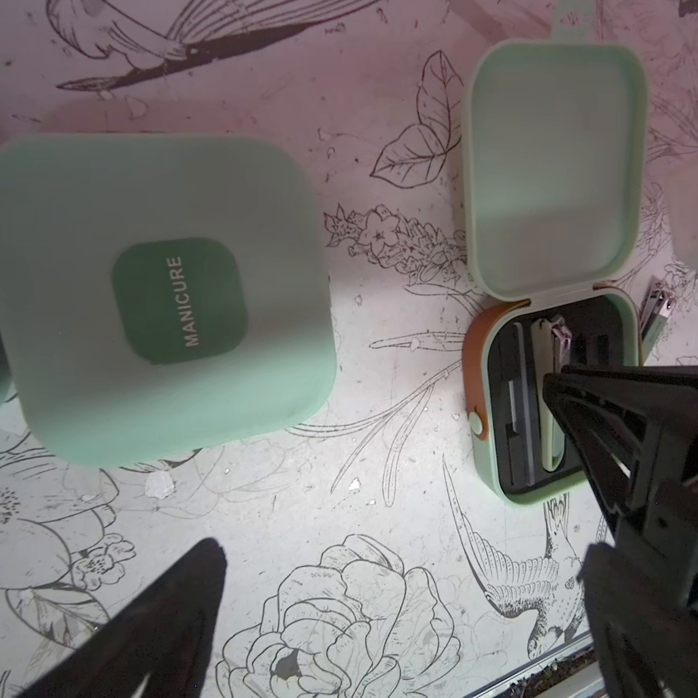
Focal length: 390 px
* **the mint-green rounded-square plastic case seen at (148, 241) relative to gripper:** 8.9 cm to the left; 5.6 cm up; 7.4 cm forward
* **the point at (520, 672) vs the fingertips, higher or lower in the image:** lower
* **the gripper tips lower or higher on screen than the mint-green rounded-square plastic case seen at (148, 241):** lower
